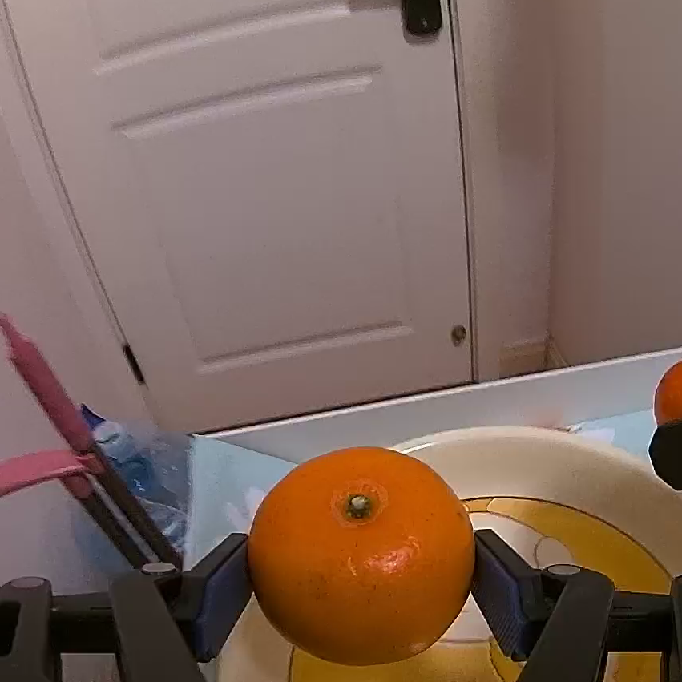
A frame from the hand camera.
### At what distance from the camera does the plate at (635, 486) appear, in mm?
233 mm.

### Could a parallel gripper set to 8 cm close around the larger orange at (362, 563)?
Yes.

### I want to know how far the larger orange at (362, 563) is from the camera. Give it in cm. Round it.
12 cm.

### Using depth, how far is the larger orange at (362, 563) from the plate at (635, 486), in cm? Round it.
16 cm.

